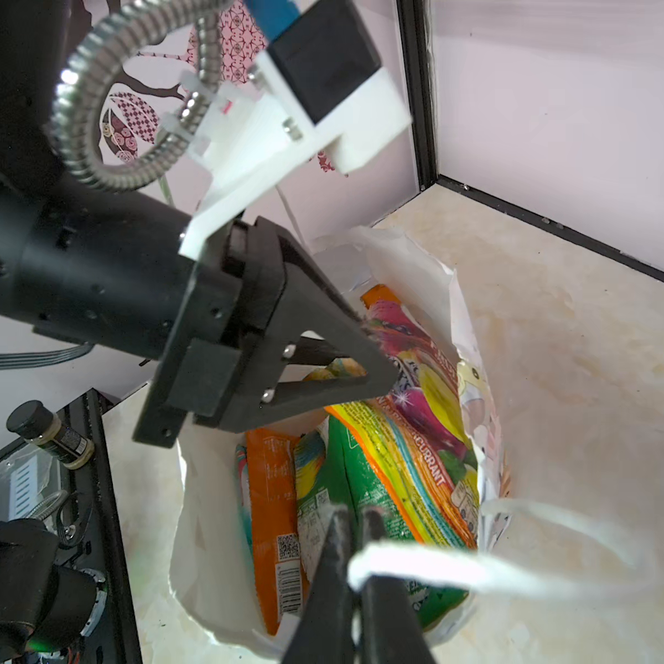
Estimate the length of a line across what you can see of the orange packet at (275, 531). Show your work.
Real size ≈ 3.3 cm
Edges: (251, 533), (297, 530)
Size in pixels = √((297 - 251)² + (533 - 530)²) = 46 px
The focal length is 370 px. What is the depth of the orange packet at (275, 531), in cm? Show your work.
Depth = focal length · real size / size in pixels = 370 · 3.3 / 46 = 26.5 cm
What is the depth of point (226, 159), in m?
0.133
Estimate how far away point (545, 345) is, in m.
0.469
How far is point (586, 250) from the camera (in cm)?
55.1
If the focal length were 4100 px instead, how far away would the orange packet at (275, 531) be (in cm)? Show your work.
Depth = focal length · real size / size in pixels = 4100 · 3.3 / 46 = 294.1 cm
